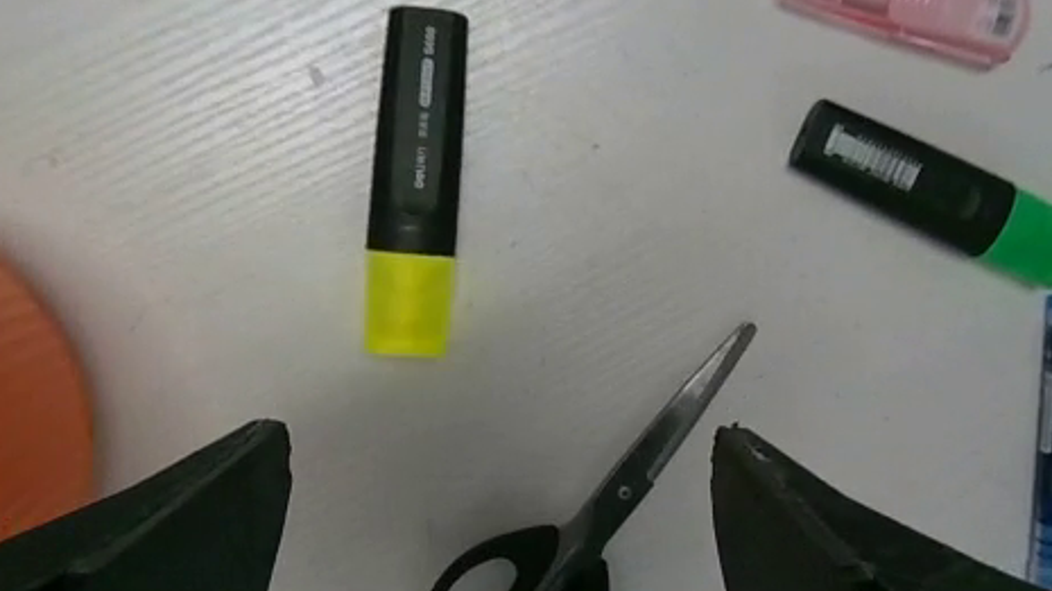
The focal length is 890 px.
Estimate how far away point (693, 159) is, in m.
0.292
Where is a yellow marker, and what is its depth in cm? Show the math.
Position in the image: (421, 87)
Edges: (404, 353), (426, 10)
Span in the image = sqrt((426 - 404)^2 + (353 - 10)^2) = 344 px
Physical span ≈ 10.3 cm
Distance = focal length * physical span / span in the image = 890 * 10.3 / 344 = 26.6 cm
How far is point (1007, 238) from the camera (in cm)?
29.5
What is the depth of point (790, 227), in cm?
30.0
